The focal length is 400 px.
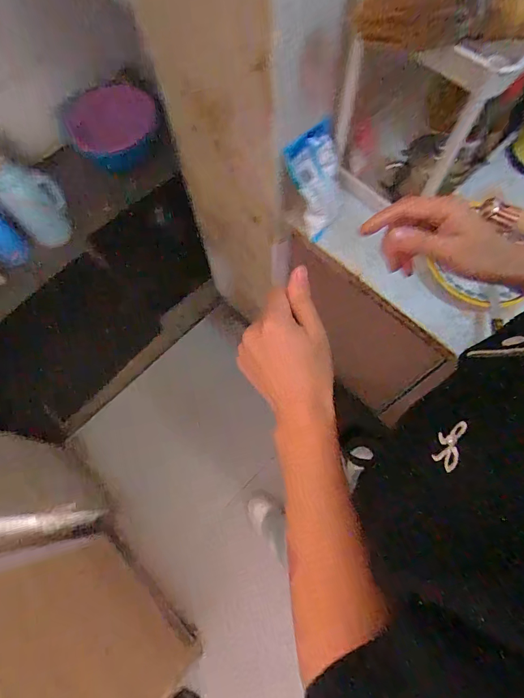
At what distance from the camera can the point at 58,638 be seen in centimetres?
100.8

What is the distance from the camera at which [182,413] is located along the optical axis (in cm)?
143.7

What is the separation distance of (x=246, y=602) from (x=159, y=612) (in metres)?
0.27

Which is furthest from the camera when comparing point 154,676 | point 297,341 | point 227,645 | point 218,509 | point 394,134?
point 218,509

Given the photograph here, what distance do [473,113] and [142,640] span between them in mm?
1374

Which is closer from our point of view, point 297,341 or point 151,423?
point 297,341

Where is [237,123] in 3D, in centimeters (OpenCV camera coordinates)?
(-3.8, -34.7, 61.8)

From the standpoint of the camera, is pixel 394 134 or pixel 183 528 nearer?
pixel 394 134

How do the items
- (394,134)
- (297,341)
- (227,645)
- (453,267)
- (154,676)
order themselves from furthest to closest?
1. (227,645)
2. (154,676)
3. (394,134)
4. (453,267)
5. (297,341)

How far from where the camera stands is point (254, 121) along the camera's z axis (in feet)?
2.05

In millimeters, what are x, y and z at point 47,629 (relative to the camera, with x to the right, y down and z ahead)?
(-541, 707, 1012)

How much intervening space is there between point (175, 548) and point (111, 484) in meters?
0.28

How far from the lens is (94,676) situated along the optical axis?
1.01 metres

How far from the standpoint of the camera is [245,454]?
4.808 feet

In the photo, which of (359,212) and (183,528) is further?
(183,528)

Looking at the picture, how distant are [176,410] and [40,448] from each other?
1.433 feet

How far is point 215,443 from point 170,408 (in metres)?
0.20

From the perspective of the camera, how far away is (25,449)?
112.2 cm

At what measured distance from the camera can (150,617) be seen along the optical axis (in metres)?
1.13

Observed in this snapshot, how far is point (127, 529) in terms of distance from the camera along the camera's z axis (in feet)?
3.97

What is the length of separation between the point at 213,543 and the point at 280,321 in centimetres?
121.3

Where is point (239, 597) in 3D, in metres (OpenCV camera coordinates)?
(-0.070, 0.774, 1.252)

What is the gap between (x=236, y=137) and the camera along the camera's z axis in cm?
64.9
